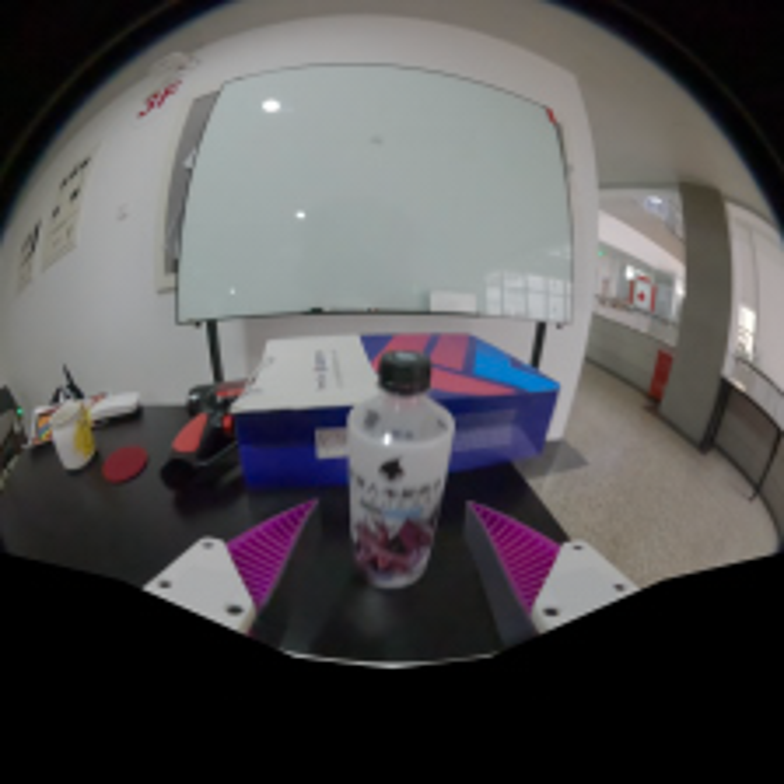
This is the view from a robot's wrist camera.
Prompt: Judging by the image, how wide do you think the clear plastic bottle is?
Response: Maybe 57 mm.

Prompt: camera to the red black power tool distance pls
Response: Roughly 320 mm.

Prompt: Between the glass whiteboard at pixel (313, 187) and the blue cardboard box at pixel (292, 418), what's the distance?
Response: About 655 mm.

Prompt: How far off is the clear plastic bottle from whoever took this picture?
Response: Its depth is about 166 mm.

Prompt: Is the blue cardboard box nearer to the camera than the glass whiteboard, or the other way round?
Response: It's the blue cardboard box.

